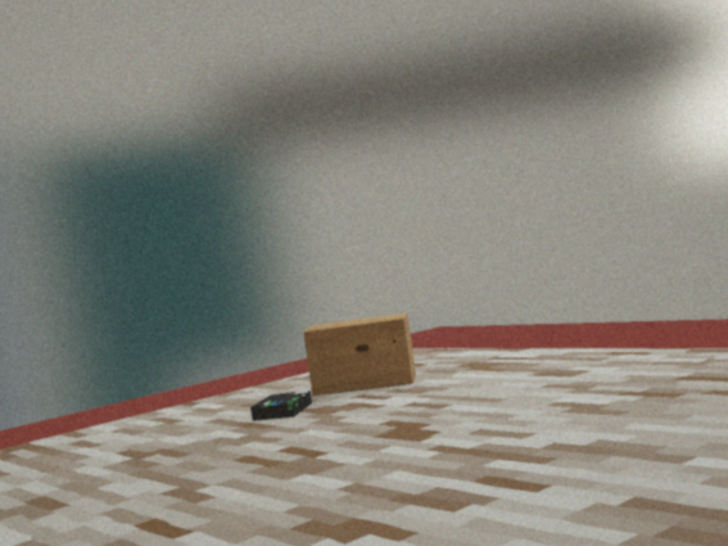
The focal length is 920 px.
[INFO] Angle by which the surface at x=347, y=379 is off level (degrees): 90°
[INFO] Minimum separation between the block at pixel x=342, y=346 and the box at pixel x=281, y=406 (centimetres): 5.1 cm
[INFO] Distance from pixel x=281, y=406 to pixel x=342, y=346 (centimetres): 13.9 cm
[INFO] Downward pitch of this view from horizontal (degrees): 2°
